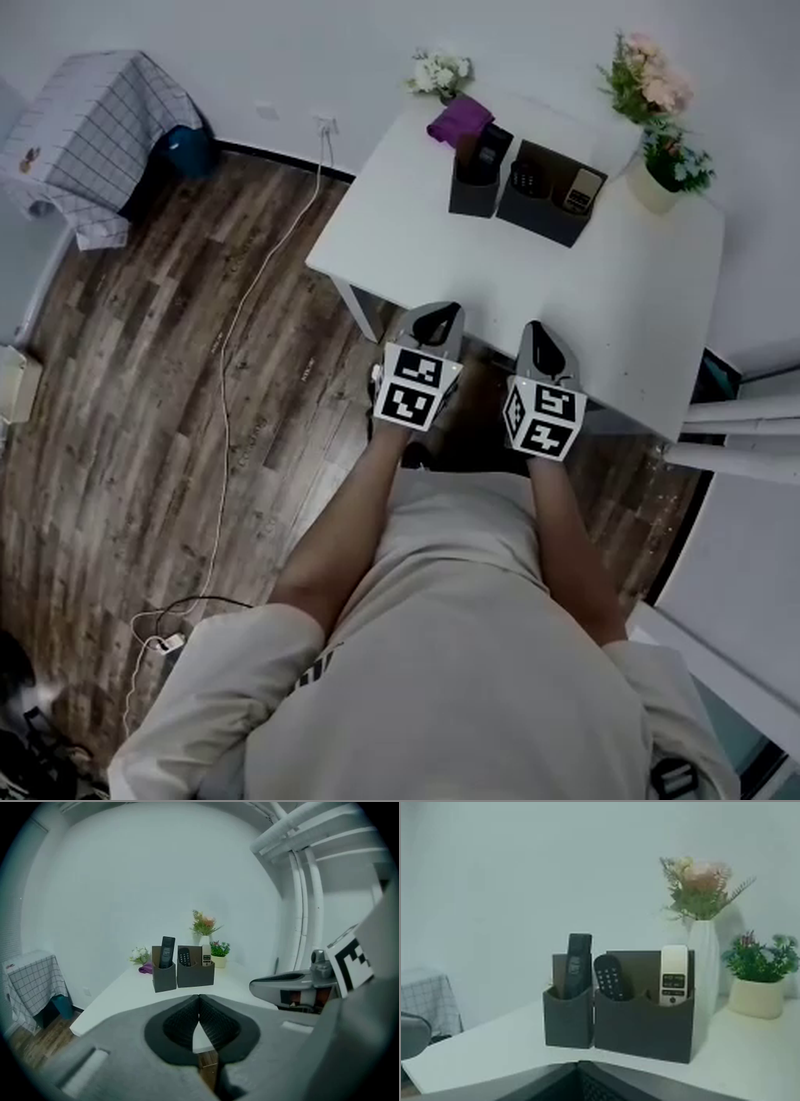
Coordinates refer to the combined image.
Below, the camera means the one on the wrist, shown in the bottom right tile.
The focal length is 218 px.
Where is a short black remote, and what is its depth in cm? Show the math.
Location: (612, 977)
Endpoints: (605, 954), (613, 999)
Size in the image = sqrt((613 - 605)**2 + (999 - 954)**2) = 46 px
Actual size ~ 7.7 cm
Distance from the camera = focal length * actual size / size in the image = 218 * 7.7 / 46 = 36.5 cm
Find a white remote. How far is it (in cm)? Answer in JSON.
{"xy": [673, 974], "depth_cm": 32.3}
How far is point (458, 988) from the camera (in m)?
1.351
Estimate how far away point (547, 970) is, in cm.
88.6
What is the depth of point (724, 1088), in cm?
22.7
